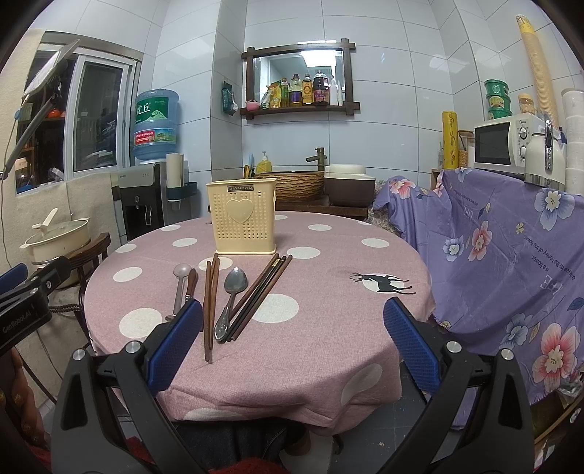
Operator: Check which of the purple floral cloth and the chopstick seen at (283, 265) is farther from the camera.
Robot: The purple floral cloth.
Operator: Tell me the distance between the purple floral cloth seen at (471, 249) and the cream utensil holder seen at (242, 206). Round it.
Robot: 0.85 m.
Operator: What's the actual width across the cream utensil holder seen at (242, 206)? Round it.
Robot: 0.13 m.
